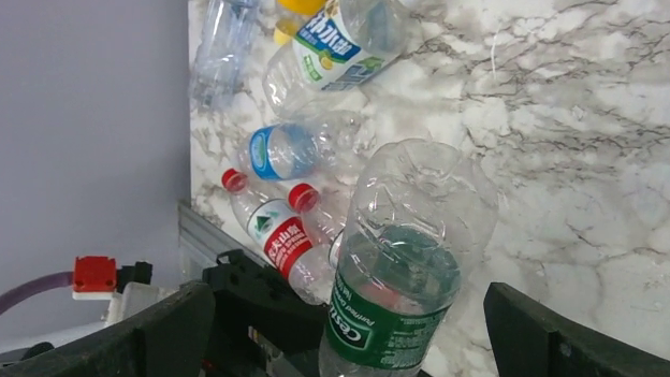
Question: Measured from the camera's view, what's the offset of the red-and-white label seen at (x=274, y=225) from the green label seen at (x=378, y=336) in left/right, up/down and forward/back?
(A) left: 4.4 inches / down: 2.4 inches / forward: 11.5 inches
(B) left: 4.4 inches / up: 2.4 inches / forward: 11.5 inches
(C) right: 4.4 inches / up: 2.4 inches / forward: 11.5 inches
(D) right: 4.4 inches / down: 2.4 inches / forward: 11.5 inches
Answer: B

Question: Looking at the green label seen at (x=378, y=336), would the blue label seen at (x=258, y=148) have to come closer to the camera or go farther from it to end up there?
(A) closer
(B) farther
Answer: A

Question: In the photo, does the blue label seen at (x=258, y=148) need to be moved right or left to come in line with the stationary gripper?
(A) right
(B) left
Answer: A

